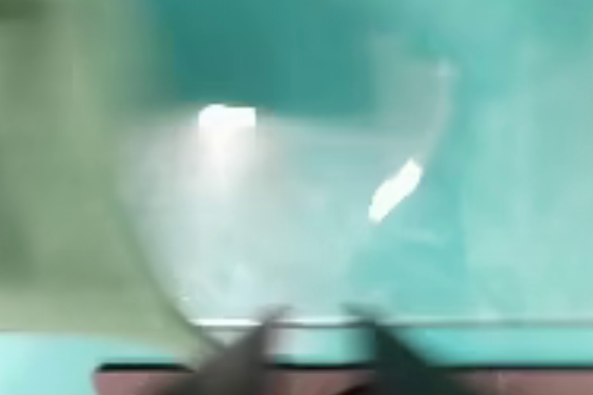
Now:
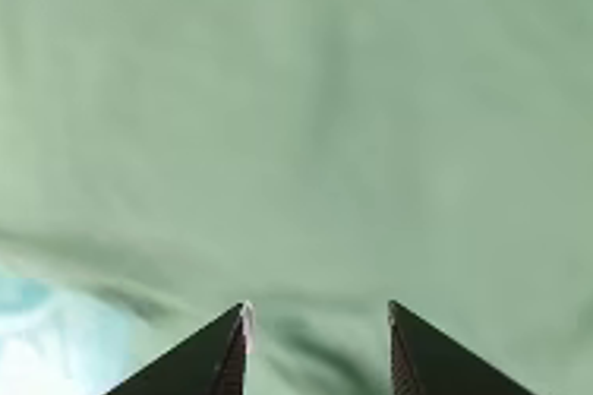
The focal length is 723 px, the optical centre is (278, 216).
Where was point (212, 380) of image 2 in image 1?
on the gripper
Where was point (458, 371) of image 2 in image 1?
on the gripper
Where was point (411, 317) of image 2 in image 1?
on the gripper
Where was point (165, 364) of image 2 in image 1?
on the gripper
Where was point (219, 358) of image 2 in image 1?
on the gripper
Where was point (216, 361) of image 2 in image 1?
on the gripper
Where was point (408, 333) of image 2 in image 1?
on the gripper
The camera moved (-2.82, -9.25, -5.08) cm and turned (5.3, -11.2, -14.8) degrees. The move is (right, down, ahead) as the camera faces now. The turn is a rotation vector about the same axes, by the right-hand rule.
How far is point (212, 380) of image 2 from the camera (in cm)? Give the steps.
Match in image 1: it moves with the camera, so can't triangulate
Depth ≈ 13.1 cm
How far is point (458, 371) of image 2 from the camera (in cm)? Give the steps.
Match in image 1: it moves with the camera, so can't triangulate
Depth ≈ 12.6 cm
